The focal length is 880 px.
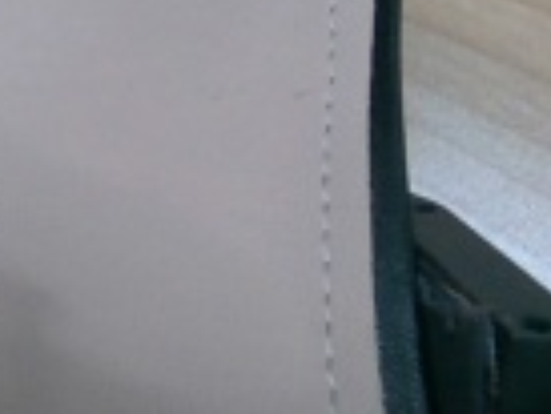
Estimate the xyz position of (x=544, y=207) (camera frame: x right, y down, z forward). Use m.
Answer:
(0.044, 0.000, 0.167)

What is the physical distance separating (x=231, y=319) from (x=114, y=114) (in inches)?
0.91

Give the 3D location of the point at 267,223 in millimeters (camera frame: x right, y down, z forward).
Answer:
(-1, 2, 85)

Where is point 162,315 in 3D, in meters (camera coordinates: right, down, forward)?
(-0.010, 0.010, 0.080)

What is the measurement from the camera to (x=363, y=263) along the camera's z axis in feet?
0.282

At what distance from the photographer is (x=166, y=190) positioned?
84mm

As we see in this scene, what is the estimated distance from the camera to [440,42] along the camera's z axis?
174 millimetres

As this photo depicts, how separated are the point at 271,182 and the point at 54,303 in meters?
0.024

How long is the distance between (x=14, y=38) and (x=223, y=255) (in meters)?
0.031

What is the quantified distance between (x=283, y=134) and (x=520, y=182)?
89 millimetres

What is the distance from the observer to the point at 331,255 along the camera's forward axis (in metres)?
0.086

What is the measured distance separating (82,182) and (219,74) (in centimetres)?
1.8

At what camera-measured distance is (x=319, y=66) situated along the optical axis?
91 mm

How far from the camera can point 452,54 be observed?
173mm

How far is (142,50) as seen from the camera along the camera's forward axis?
8.9cm

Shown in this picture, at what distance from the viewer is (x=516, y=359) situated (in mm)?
76

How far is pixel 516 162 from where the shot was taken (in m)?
0.168

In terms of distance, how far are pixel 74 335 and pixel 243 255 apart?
1.7 cm
